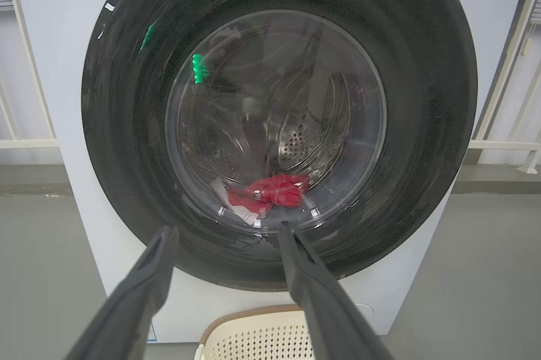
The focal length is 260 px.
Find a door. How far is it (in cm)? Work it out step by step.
Position in the image: (427, 133)
Edge pixels: (87, 146), (467, 146)
Span in pixels = 467 - 87 = 380 px
Real span ≈ 45.4 cm
Distance = focal length * real span / span in pixels = 260 * 45.4 / 380 = 31.1 cm
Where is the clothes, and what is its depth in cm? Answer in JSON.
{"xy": [273, 192], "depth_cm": 45.0}
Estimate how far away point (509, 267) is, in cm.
74.7
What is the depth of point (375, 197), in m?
0.35
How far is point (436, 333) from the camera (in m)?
0.57
